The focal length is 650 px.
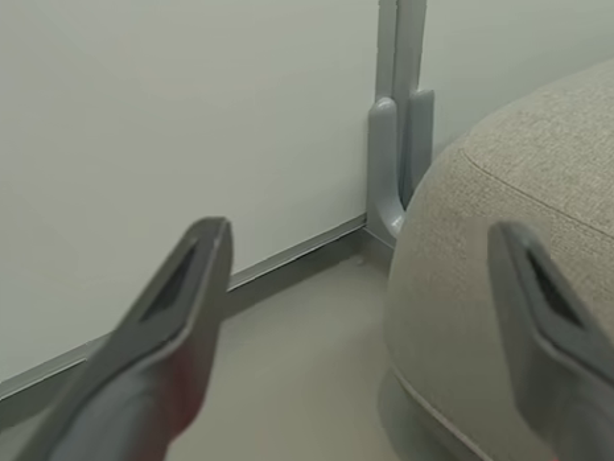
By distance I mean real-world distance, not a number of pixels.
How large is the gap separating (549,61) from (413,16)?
0.322 meters

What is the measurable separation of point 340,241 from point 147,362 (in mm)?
830

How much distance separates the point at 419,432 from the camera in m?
0.651

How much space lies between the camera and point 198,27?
1.866 ft

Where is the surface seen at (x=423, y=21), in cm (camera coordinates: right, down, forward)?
(13.6, -24.1, 73.3)

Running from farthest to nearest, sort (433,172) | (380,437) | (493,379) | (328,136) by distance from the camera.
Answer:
(328,136), (380,437), (433,172), (493,379)

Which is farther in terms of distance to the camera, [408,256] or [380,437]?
[380,437]

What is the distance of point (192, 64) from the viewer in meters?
0.580

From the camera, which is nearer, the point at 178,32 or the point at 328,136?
the point at 178,32

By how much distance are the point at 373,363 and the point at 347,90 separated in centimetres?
30.7

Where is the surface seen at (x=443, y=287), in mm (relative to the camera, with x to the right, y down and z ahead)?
(101, 42, 474)

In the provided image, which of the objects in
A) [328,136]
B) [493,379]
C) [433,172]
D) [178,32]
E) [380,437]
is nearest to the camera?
[493,379]

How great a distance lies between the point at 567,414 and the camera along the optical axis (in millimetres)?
78

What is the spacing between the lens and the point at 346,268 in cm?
85.9

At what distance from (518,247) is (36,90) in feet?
1.604

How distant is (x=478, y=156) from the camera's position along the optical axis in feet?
1.531

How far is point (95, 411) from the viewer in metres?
0.074

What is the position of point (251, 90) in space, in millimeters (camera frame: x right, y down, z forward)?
(-52, -138, 635)

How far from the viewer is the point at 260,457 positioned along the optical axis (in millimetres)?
630

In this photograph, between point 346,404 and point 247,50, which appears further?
point 346,404

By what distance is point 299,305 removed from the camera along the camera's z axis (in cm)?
80.4

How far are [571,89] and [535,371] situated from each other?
0.481 meters

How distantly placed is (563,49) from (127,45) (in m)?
0.684
